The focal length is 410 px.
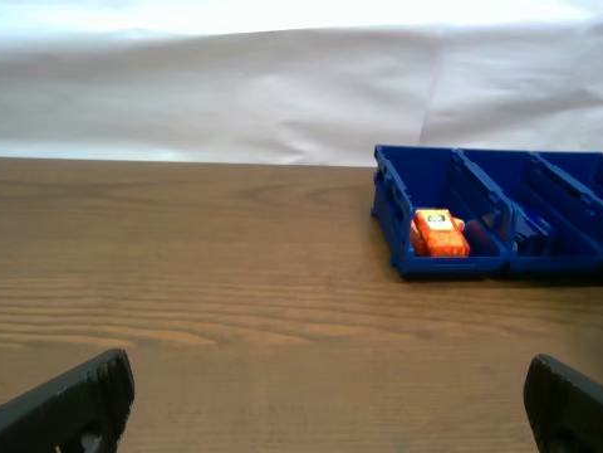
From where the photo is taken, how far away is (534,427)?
0.086m

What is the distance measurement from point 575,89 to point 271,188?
466 mm

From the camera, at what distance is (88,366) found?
0.286 feet

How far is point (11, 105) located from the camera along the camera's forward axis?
56.8cm

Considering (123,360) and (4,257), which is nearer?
(123,360)

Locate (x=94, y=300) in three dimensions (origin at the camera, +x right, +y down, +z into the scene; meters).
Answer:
(-0.178, 0.063, 0.358)

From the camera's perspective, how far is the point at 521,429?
0.263 meters

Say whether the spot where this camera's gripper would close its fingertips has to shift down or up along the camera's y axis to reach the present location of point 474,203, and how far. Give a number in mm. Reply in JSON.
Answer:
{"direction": "up", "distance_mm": 60}

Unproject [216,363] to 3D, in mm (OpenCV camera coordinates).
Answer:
(-63, 101, 305)

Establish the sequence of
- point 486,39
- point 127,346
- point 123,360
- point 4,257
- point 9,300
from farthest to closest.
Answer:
1. point 486,39
2. point 4,257
3. point 9,300
4. point 127,346
5. point 123,360

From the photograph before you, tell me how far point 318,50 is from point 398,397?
0.435 m

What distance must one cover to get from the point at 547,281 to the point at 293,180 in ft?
1.107

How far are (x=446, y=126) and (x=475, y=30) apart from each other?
13.1cm

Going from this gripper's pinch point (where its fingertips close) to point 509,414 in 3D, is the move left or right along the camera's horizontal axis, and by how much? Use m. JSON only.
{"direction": "right", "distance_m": 0.139}

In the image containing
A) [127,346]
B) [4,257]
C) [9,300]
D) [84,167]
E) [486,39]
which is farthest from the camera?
[84,167]

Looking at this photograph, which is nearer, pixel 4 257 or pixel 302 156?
pixel 4 257

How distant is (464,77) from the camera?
557 millimetres

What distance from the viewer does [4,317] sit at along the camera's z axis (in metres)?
0.337

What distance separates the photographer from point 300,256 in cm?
42.4

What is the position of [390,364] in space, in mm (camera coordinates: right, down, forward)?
(68, 105, 308)

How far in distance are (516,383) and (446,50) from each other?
0.428 metres

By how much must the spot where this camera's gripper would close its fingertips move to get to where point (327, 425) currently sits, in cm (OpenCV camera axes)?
(1.2, 9.4, 16.8)

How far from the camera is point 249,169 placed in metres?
0.606

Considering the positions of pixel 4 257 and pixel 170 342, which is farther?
pixel 4 257

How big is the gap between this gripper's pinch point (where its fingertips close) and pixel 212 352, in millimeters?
237

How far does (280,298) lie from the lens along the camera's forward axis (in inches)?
14.45

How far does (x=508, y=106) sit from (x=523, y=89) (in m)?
0.029
